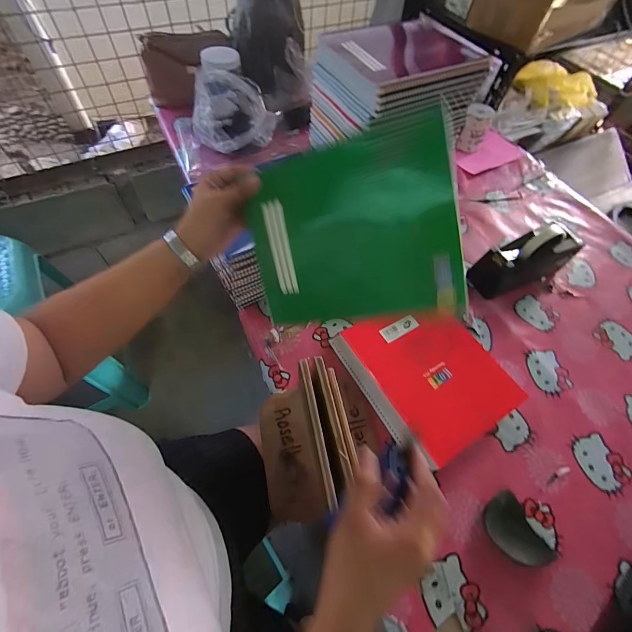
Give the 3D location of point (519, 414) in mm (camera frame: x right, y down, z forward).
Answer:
(341, 165, 551)

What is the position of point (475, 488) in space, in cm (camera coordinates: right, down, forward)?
(23.7, 25.6, 48.9)

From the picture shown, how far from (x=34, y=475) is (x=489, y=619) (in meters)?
0.523

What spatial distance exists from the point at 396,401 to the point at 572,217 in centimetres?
68.3

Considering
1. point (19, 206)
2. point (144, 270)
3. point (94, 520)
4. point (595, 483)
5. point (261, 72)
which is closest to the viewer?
point (94, 520)

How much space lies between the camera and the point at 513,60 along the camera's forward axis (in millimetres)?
915

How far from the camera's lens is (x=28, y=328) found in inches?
13.86

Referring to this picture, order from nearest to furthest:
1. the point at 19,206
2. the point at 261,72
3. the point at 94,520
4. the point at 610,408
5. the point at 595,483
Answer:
the point at 94,520 → the point at 595,483 → the point at 610,408 → the point at 261,72 → the point at 19,206

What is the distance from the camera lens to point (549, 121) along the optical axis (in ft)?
3.859

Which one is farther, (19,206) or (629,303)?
(19,206)

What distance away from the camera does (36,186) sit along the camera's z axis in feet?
3.377

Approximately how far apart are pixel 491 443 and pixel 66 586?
1.791ft

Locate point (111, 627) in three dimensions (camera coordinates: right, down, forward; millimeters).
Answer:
(-117, 178, 188)

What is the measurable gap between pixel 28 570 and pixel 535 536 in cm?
56.3

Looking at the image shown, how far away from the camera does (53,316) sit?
36.3 cm

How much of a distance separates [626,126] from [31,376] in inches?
87.55

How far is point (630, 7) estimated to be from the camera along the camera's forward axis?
1028 mm

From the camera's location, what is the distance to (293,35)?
0.892 metres

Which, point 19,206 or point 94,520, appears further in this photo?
point 19,206

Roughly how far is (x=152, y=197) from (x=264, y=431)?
101.1 cm

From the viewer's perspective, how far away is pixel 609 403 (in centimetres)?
56.4

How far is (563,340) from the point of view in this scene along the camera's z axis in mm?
625

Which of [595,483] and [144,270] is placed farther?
[595,483]
